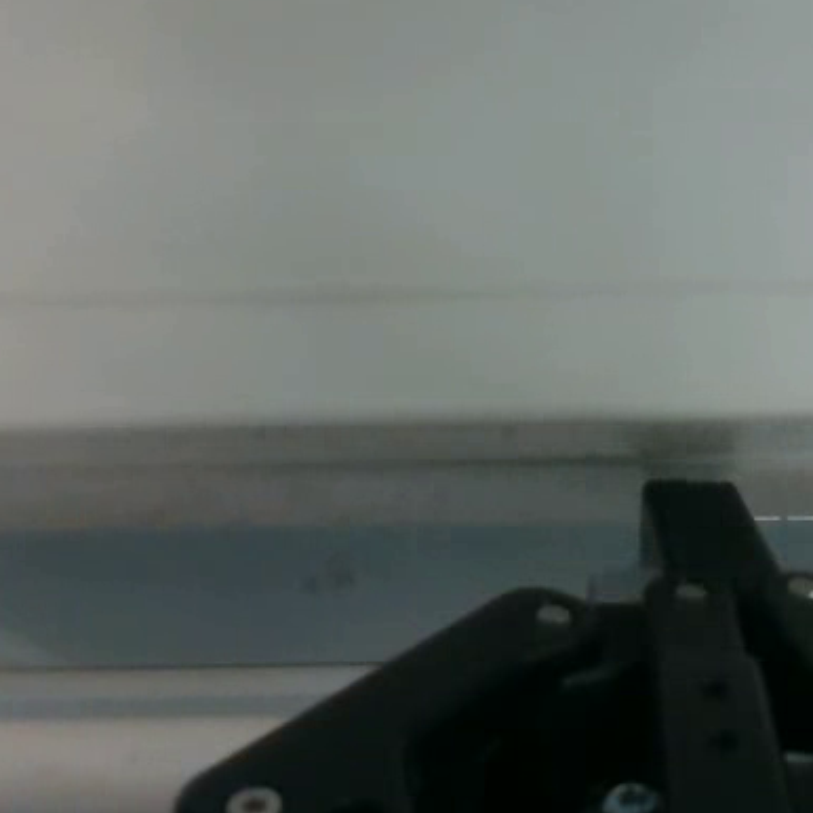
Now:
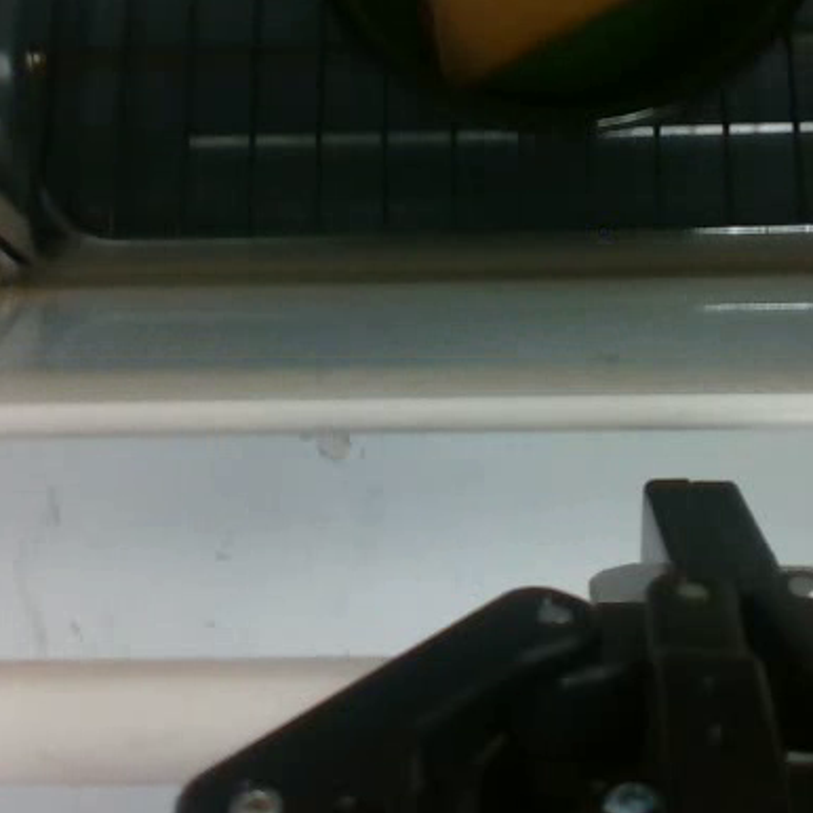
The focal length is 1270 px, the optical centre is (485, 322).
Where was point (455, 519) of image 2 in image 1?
out of view
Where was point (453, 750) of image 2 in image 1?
on the gripper
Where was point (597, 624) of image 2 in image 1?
on the gripper
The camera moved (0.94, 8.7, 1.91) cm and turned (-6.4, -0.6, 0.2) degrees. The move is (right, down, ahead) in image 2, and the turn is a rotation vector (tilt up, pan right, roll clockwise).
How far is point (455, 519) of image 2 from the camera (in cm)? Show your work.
Same point in image 1: out of view, so can't triangulate
Depth ≈ 45.4 cm
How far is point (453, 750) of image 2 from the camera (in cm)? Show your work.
Same point in image 1: it moves with the camera, so can't triangulate
Depth ≈ 11.6 cm
